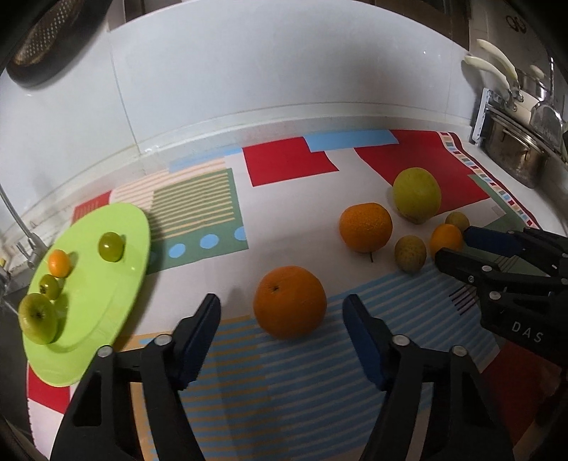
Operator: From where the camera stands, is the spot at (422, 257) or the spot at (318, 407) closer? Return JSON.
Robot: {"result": "spot at (318, 407)"}
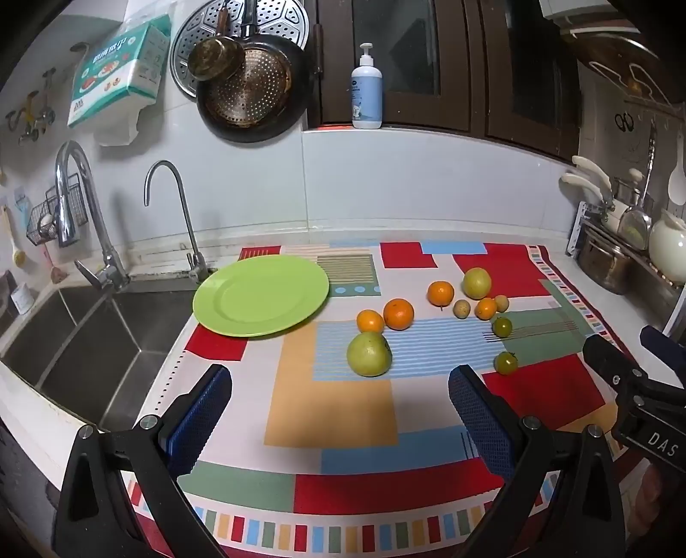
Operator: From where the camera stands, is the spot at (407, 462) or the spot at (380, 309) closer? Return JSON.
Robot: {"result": "spot at (407, 462)"}
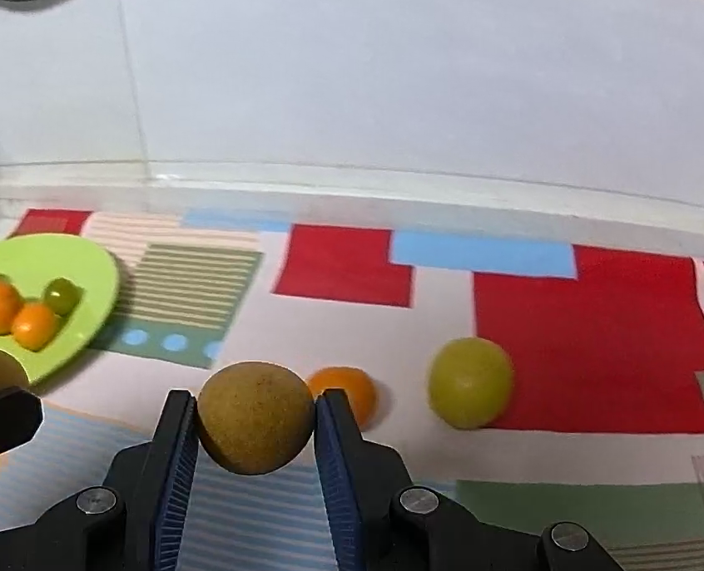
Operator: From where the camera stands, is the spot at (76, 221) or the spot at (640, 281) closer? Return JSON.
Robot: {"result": "spot at (640, 281)"}
